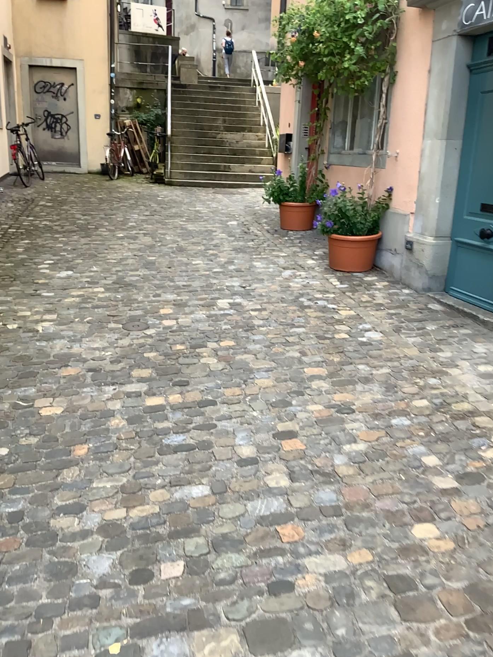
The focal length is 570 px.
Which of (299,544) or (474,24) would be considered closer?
(299,544)

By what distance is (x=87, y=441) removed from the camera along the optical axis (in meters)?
2.65

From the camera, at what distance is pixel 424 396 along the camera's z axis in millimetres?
3112

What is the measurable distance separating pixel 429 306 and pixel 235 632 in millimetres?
3420

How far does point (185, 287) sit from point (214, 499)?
2.81 m

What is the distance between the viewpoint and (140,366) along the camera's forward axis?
3401mm

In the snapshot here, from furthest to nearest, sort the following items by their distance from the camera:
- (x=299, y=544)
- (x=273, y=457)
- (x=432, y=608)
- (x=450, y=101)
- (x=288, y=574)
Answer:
(x=450, y=101) → (x=273, y=457) → (x=299, y=544) → (x=288, y=574) → (x=432, y=608)

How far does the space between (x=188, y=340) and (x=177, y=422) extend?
1.04 metres

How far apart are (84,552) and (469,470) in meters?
1.61

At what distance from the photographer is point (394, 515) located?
219 cm

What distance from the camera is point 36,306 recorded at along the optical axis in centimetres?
429

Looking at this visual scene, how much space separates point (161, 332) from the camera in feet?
12.8

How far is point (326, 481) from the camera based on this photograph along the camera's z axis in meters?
2.40

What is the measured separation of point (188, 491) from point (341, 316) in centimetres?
233

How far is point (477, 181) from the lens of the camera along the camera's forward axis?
14.4 feet

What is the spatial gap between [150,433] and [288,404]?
2.47 feet

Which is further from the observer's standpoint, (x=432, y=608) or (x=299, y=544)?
(x=299, y=544)

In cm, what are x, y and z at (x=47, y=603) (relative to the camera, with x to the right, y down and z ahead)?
(-62, 85, 177)

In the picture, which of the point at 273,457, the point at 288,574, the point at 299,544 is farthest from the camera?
the point at 273,457

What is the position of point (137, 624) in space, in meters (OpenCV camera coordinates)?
(-0.33, 0.89, 1.71)

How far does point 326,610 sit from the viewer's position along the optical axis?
176 centimetres

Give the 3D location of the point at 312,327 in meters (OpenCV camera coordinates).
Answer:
(0.48, -0.01, 4.08)

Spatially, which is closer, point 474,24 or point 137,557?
point 137,557
